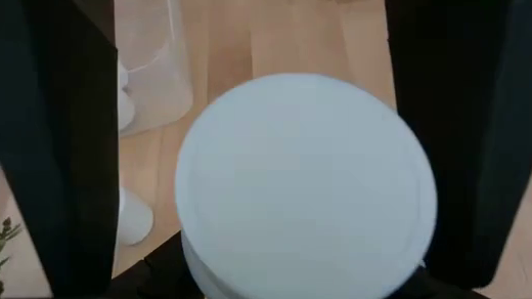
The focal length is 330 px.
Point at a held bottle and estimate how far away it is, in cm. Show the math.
Position in the image: (305, 199)
Endpoints: (181, 221), (434, 181)
Size in the image = sqrt((434 - 181)^2 + (221 - 181)^2) = 256 px
Actual size: about 4.3 cm
Depth = focal length * actual size / size in the image = 330 * 4.3 / 256 = 5.5 cm
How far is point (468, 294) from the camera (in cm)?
6.1
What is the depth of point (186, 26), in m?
0.382
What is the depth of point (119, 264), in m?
0.276
